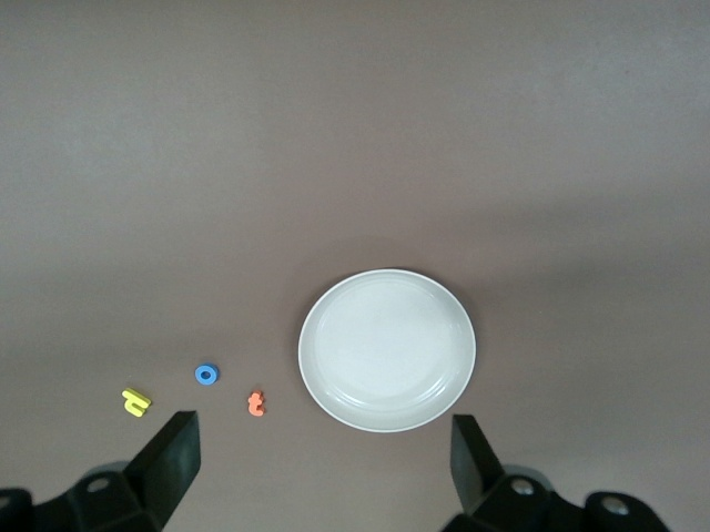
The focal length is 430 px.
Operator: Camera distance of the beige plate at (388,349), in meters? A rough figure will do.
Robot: around 0.50 meters
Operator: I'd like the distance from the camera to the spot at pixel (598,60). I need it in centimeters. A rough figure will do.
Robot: around 43 centimeters
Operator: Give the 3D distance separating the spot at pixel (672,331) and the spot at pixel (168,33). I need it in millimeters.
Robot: around 643 millimeters
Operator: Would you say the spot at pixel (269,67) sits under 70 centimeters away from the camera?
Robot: yep
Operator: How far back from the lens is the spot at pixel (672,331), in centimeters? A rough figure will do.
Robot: around 50 centimeters
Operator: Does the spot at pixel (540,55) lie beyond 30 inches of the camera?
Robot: nope
